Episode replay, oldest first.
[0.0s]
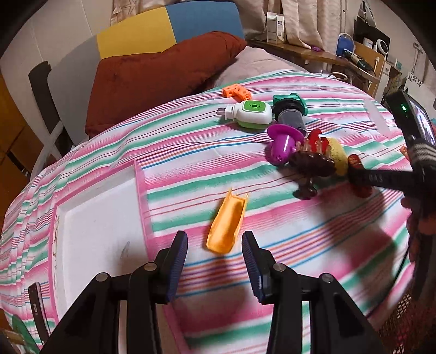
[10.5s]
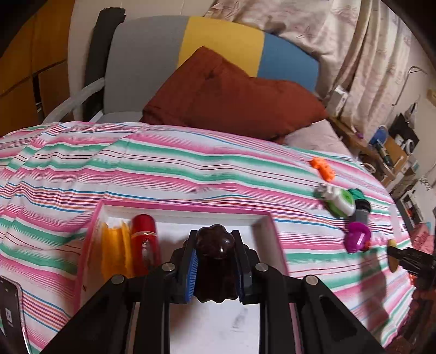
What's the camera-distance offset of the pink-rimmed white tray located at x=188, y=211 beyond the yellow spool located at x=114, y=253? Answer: Roughly 48 mm.
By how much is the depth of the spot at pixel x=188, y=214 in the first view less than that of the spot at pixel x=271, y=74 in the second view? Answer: 462 mm.
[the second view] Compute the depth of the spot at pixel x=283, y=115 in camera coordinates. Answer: Roughly 397 mm.
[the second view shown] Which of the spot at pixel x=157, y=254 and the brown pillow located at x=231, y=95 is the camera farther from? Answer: The brown pillow located at x=231, y=95.
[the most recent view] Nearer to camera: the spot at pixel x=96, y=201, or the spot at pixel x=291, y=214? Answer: The spot at pixel x=96, y=201.
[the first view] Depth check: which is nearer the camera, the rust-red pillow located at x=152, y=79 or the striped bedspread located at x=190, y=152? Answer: The striped bedspread.
